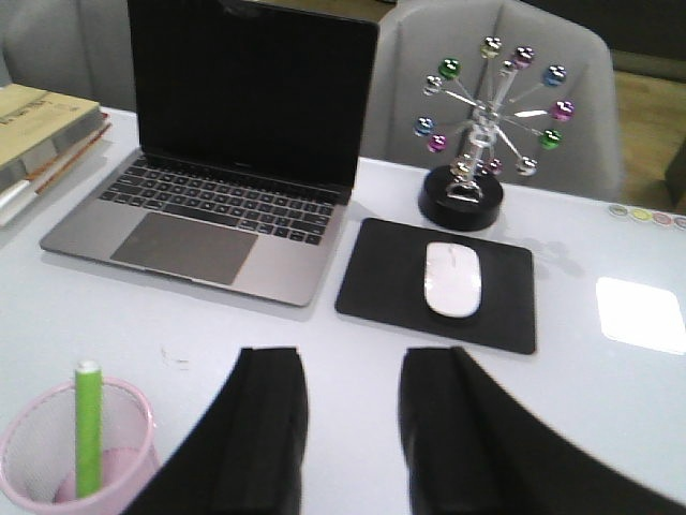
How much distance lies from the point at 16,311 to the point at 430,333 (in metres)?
0.406

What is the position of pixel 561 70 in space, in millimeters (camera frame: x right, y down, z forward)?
(232, -183, 559)

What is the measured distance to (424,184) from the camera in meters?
0.672

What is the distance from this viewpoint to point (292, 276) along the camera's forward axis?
1.852 ft

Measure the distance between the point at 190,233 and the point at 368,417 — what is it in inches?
11.43

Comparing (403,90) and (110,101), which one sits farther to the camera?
(110,101)

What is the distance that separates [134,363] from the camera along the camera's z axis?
48.3cm

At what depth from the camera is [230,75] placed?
2.097 ft

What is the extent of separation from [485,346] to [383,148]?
47.2 cm

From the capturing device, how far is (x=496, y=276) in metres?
0.599

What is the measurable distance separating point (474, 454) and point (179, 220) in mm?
577

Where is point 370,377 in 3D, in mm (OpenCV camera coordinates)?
(28, 122, 490)

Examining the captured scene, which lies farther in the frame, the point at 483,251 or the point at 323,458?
the point at 483,251

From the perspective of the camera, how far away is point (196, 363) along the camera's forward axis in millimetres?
488

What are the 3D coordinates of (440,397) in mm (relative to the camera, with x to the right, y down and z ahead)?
(18, 28, 96)

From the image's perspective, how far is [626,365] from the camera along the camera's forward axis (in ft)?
1.716

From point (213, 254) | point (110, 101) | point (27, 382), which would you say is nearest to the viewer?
point (27, 382)

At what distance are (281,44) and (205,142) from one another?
16.9 centimetres

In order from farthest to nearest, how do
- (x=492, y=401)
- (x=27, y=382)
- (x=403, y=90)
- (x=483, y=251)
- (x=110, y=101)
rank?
(x=110, y=101), (x=403, y=90), (x=483, y=251), (x=27, y=382), (x=492, y=401)

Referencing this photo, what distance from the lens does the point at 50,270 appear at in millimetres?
558

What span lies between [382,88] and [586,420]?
56.7 cm

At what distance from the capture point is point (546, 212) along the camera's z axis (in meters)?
0.694
